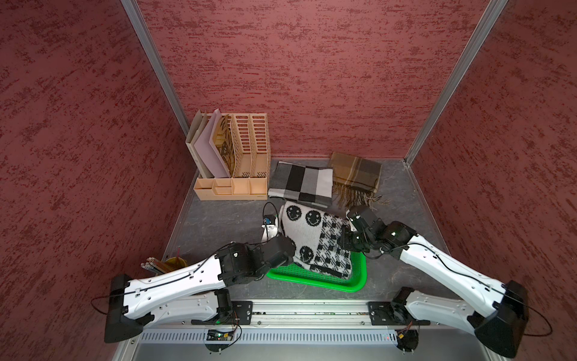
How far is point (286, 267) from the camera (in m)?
0.844
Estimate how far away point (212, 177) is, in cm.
102.0
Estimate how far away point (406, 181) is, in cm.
114.2
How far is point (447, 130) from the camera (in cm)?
97.2
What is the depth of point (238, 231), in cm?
95.5
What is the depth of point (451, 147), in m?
0.940
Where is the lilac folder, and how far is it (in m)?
(212, 160), 0.990 m
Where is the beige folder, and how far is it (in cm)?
(204, 172), 99.3 cm
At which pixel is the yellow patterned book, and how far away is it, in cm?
(222, 142), 100.9 cm
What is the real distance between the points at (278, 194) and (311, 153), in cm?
34.9
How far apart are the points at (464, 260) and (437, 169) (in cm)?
40.6
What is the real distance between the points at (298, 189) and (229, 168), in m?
0.347
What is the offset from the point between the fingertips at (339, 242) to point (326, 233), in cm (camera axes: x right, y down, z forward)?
-4.2, -2.8, 1.2
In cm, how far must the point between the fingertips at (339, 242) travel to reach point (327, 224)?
7.6
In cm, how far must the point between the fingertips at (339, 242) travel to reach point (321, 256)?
7.9
